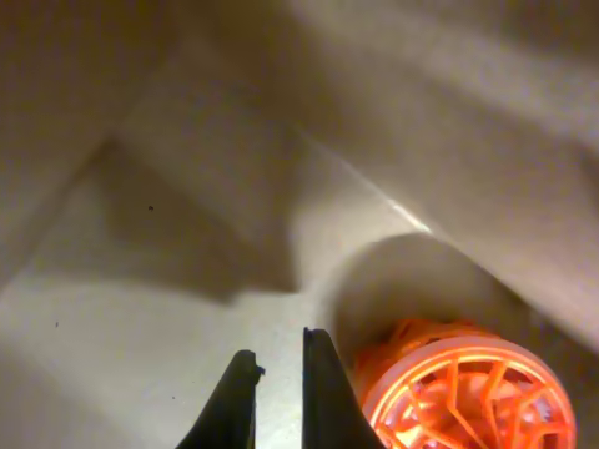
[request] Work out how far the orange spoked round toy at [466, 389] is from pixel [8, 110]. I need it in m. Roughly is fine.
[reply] 0.14 metres.
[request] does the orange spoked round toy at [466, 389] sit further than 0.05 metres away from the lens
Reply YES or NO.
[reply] YES.
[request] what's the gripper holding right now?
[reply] nothing
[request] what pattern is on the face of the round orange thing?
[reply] open spokes inside a ring
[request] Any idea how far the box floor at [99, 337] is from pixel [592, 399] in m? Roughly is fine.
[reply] 0.15 metres.
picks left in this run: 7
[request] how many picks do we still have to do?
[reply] There are 7 picks left in this run.
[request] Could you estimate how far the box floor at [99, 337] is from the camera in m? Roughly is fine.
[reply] 0.11 metres.
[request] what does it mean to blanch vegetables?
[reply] boil briefly, then chill in ice water
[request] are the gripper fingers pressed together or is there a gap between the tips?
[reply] There is a gap between the fingertips.
